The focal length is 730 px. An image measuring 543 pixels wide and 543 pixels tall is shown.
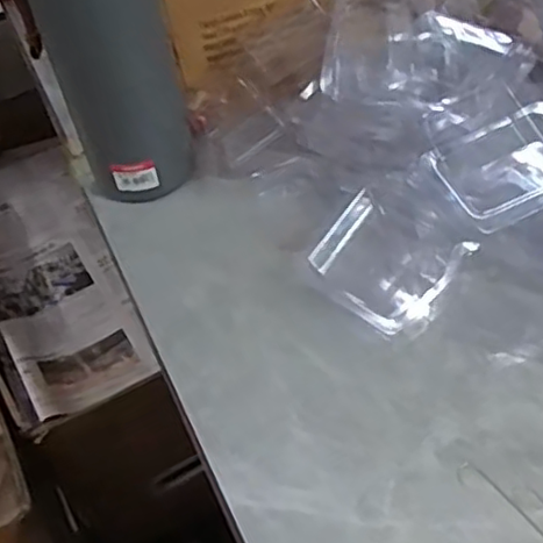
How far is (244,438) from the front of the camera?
43.1cm

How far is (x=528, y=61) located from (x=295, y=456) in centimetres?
29.5

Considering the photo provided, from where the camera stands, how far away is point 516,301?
0.466 m

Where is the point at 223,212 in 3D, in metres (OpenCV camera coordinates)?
(-0.036, -0.046, 0.564)

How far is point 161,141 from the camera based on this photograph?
0.603m

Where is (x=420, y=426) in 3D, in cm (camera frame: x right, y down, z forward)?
(8.6, 8.9, 42.3)

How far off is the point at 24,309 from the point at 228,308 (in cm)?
62.1

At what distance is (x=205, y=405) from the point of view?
45.3 cm

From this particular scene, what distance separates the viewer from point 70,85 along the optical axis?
553 millimetres

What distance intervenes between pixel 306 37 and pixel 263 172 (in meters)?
0.147

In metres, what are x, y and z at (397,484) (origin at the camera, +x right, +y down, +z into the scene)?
(0.068, 0.115, 0.399)

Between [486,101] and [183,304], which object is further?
[183,304]

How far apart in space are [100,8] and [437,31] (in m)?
0.235

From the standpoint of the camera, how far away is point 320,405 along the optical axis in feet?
1.461

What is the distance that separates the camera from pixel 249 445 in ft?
1.404

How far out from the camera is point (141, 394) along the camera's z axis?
34.33 inches

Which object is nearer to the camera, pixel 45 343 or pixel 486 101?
pixel 486 101

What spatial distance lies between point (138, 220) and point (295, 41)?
208 mm

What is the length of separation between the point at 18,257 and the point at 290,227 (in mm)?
692

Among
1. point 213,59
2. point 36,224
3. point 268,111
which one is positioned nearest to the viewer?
point 268,111

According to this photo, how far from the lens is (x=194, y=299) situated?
1.686 feet

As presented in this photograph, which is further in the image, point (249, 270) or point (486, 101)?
point (249, 270)

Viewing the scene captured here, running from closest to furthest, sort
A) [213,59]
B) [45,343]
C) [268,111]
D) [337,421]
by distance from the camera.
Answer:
[337,421], [268,111], [213,59], [45,343]
